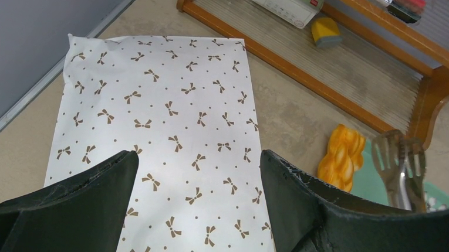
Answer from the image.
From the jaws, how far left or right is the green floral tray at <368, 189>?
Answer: Right 270 millimeters.
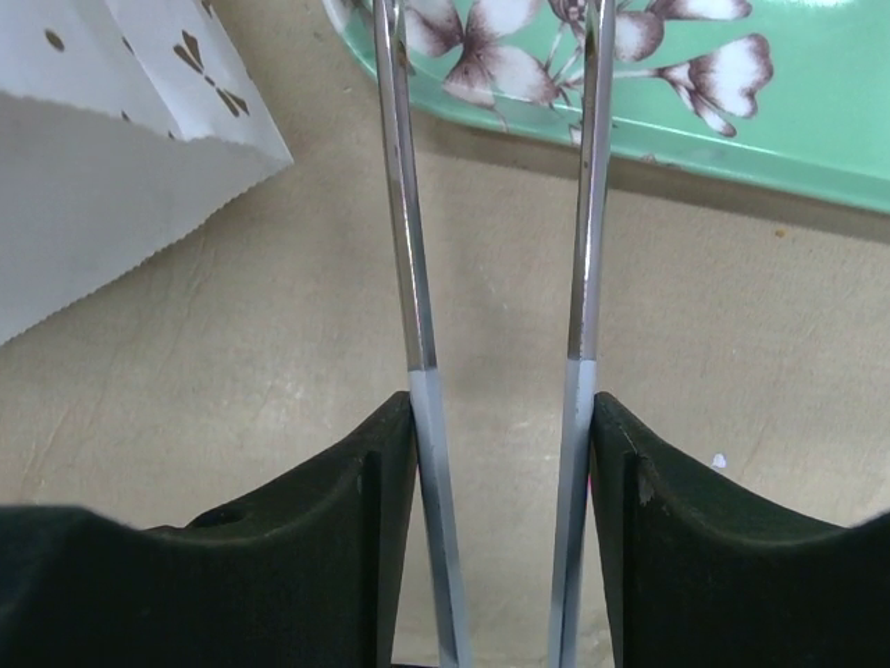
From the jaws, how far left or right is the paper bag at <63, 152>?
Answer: Left 120 millimeters.
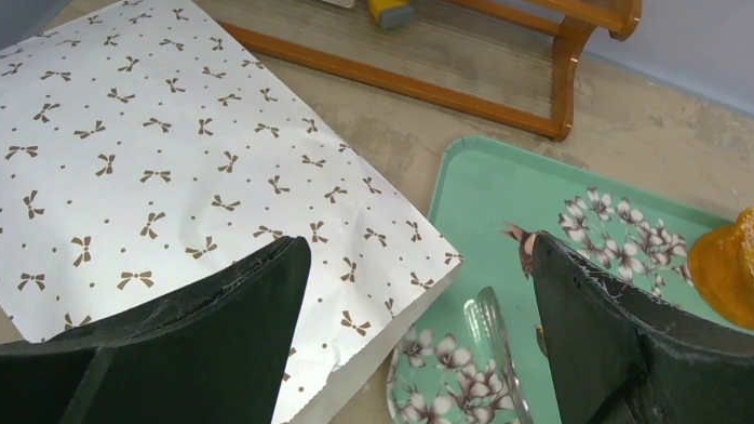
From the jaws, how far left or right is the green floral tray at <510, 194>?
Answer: Right 82 millimeters.
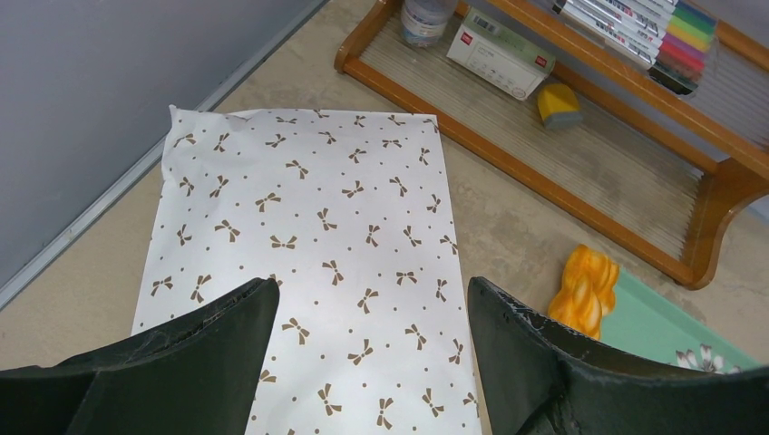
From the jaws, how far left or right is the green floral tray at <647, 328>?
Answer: Right 299 millimeters.
